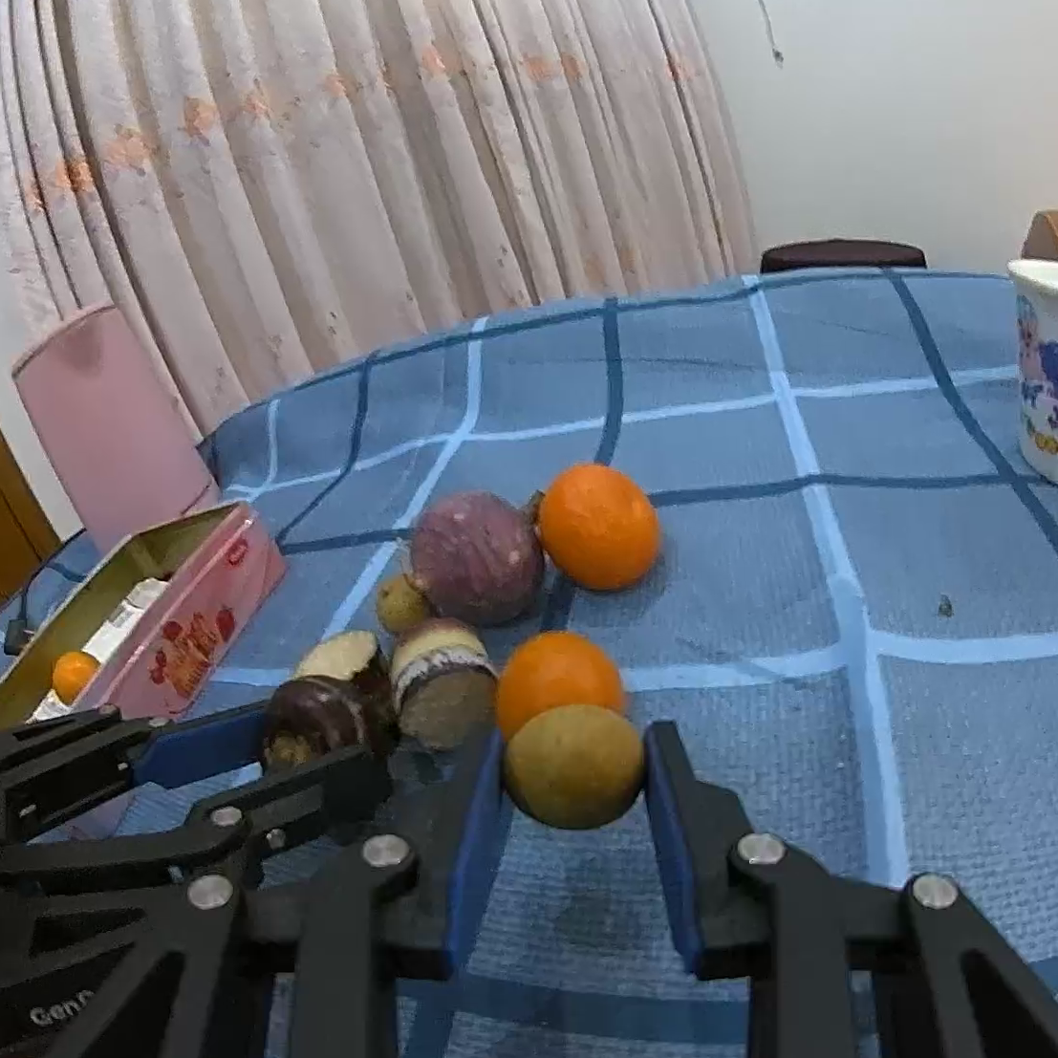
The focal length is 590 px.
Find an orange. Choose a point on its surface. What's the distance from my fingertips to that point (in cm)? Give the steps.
Where the fingertips would meet: pixel (571, 755), depth ≈ 12.9 cm
Orange: pixel (597, 523), depth ≈ 20.2 cm
Forward = object depth - fingertip depth = 20.2 - 12.9 = 7.3 cm
Right of the fingertips ≈ 1.0 cm
Down from the fingertips ≈ -6.1 cm
Total distance = √(forward² + right² + down²) = √(7.3² + 1.0² + (-6.1)²) = 9.6 cm
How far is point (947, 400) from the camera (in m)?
0.269
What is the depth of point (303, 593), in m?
0.286
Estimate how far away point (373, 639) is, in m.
0.187
